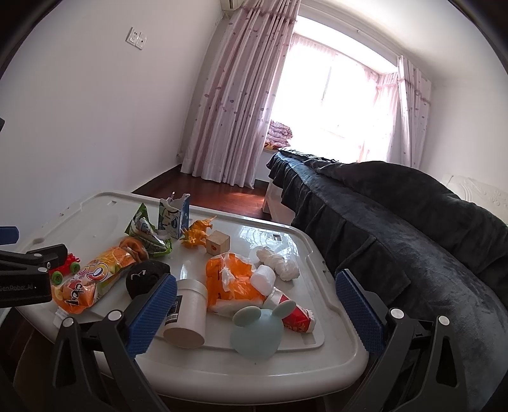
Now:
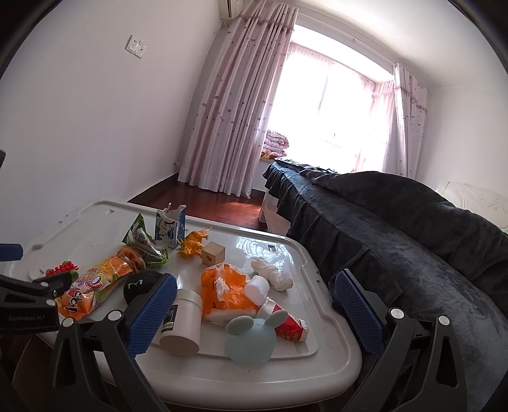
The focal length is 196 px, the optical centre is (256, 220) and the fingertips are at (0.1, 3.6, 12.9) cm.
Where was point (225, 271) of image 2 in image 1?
[230, 260]
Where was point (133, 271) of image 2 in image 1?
[136, 262]
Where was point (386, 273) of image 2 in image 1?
[393, 263]
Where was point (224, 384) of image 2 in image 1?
[230, 378]
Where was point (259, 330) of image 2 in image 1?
[267, 321]
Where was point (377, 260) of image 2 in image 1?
[384, 250]
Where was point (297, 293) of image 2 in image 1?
[303, 284]
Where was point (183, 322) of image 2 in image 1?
[188, 314]
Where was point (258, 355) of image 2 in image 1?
[264, 347]
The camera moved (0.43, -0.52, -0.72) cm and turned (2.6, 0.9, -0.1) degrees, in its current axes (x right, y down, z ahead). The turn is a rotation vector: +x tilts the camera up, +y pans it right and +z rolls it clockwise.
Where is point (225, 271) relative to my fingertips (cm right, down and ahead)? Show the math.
In image 1: (230, 260)
Lens distortion: small
Without the rotation = (230, 260) rotated by (-2.6, -0.9, 0.1) degrees = (226, 269)
Parallax in y = 269 − 271 = -2 px, too small to triangulate
Depth by eye ≈ 30.2 cm
Right of the camera ≈ -4.9 cm
Down from the camera ≈ 8.1 cm
From the fingertips = (right, down, depth) − fingertips = (-4.9, 8.1, 30.2) − (0.1, 3.6, 12.9) = (-5.0, 4.5, 17.3) cm
Between the fingers? no
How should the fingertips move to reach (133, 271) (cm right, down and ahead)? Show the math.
In image 1: (136, 262)
Lens distortion: too large to triangulate
Depth by eye ≈ 26.3 cm
Right of the camera ≈ -19.8 cm
Down from the camera ≈ 8.3 cm
From the fingertips = (right, down, depth) − fingertips = (-19.8, 8.3, 26.3) − (0.1, 3.6, 12.9) = (-19.9, 4.7, 13.4) cm
Between the fingers? no
